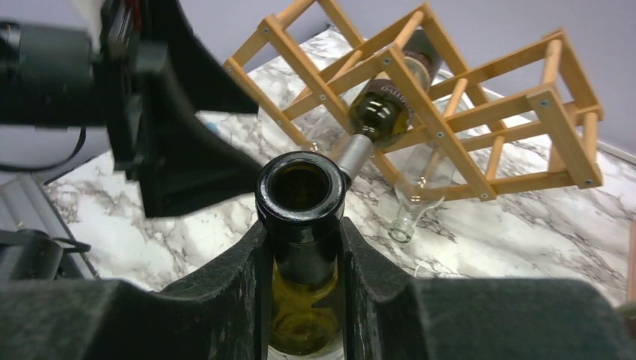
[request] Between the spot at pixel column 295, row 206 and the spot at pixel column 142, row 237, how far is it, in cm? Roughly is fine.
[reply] ~44 centimetres
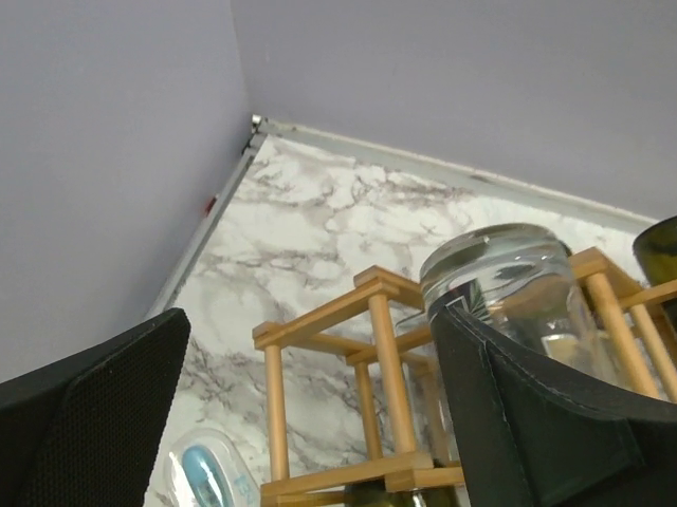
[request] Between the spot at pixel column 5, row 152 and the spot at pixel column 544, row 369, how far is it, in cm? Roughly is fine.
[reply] ~38 centimetres
